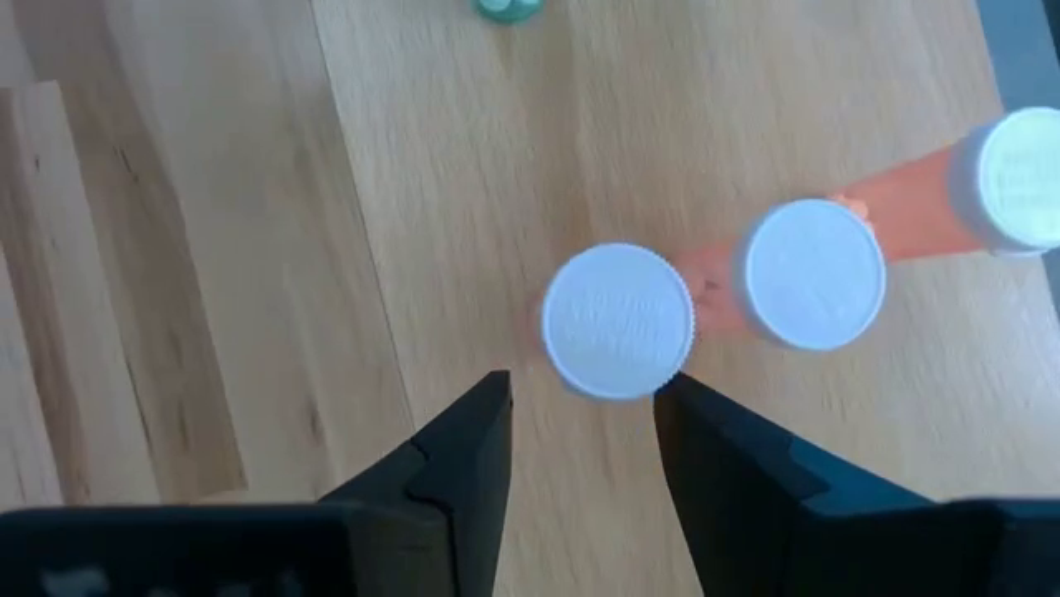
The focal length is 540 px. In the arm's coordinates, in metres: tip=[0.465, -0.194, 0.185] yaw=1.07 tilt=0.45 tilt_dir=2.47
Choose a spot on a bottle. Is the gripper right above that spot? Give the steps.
Bottle: pixel (789, 287)
Going straight down, the gripper lands at: (593, 390)
Gap right in the picture: about 0.031 m
Gap up in the picture: about 0.019 m
Picture right, in the arm's axes = (cos(yaw), sin(yaw)) = (cos(1.07), sin(1.07)) = (0.480, 0.877)
Picture up, in the arm's axes = (-sin(yaw), cos(yaw)) = (-0.877, 0.480)
Move = gap right * picture right + gap up * picture up = 0.031 * (0.480, 0.877) + 0.019 * (-0.877, 0.480) = (-0.002, 0.036) m
Target = tip + move = (0.465, -0.194) + (-0.002, 0.036) = (0.463, -0.158) m
Distance to move = sqrt((-0.002)^2 + 0.036^2) = 0.036 m
Lined up (within 0.02 m)? 0.036 >= 0.02, so no
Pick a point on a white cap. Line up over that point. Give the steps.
White cap: pixel (616, 309)
Going straight down, the gripper lands at: (593, 390)
Gap right in the picture: about 0.000 m
Gap up in the picture: about 0.015 m
Picture right, in the arm's axes = (cos(yaw), sin(yaw)) = (cos(1.07), sin(1.07)) = (0.480, 0.877)
Picture up, in the arm's axes = (-sin(yaw), cos(yaw)) = (-0.877, 0.480)
Move = gap right * picture right + gap up * picture up = 0.000 * (0.480, 0.877) + 0.015 * (-0.877, 0.480) = (-0.013, 0.007) m
Target = tip + move = (0.465, -0.194) + (-0.013, 0.007) = (0.452, -0.187) m
Distance to move = sqrt((-0.013)^2 + 0.007^2) = 0.015 m
Lined up before the move (within 0.02 m)? 0.015 < 0.02, so yes
